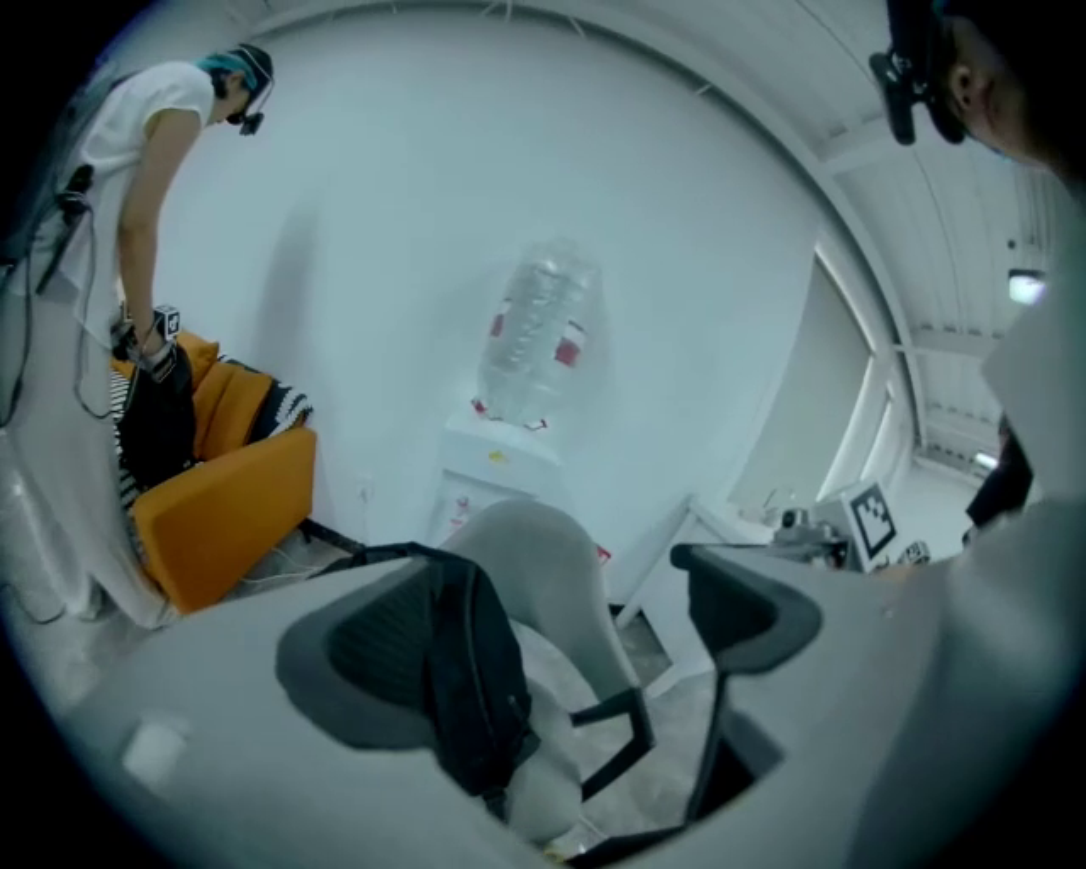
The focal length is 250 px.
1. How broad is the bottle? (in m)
0.226 m
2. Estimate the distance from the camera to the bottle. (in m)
0.578 m
